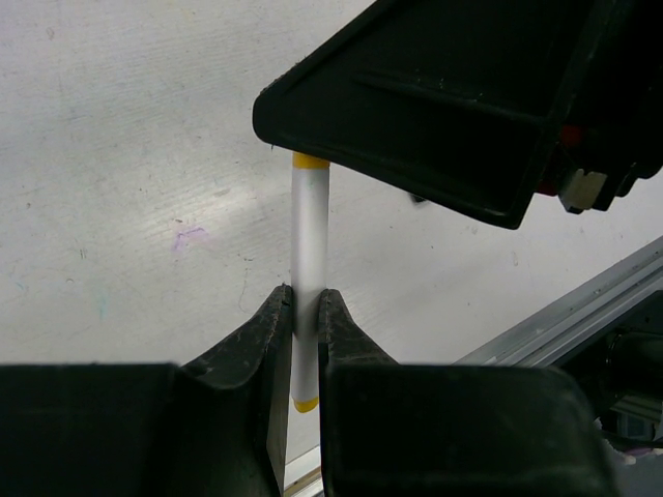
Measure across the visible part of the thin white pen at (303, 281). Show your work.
Real span ≈ 1.2 cm
Edges: (291, 281), (325, 282)
Span in the image = √((325 - 291)² + (282 - 281)²) = 34 px
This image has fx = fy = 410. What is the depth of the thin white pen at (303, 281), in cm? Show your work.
Depth = focal length · real span / span in the image = 410 · 1.2 / 34 = 14.5 cm
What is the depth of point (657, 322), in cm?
43.8
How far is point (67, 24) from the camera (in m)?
0.28
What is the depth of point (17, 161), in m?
0.26
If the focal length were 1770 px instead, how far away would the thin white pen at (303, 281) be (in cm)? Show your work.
Depth = focal length · real span / span in the image = 1770 · 1.2 / 34 = 62.5 cm
